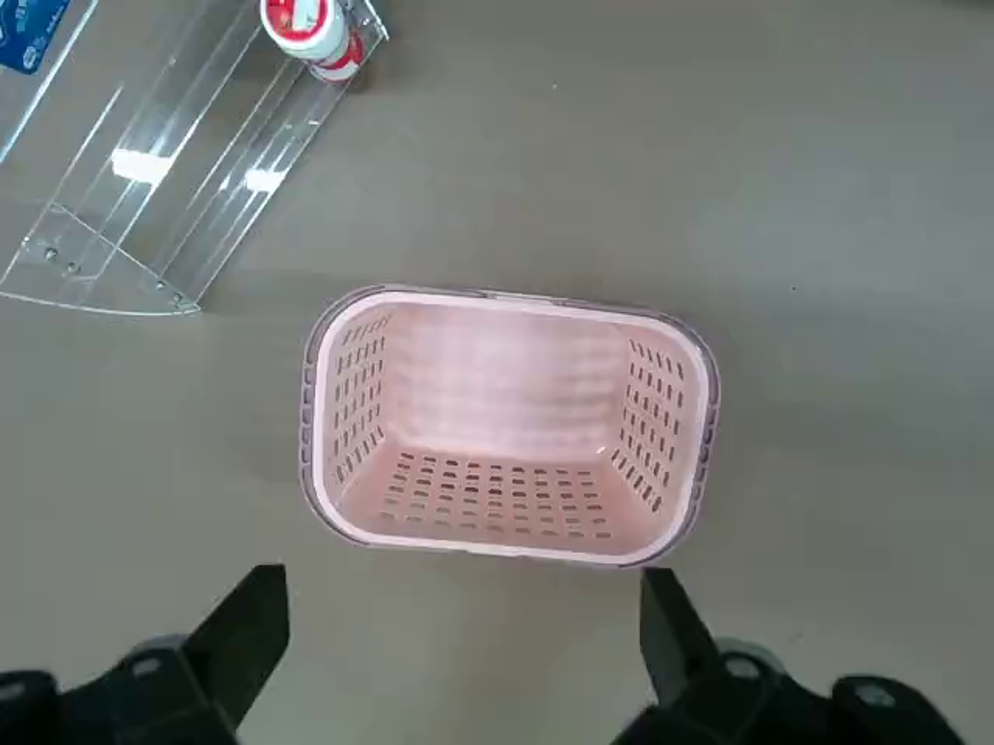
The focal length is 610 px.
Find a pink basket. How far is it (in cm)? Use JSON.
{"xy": [482, 422], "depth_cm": 61.2}
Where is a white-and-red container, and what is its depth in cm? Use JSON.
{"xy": [308, 30], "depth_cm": 42.7}
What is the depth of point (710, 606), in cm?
66.8
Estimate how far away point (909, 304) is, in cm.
59.9
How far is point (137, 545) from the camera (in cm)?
64.0
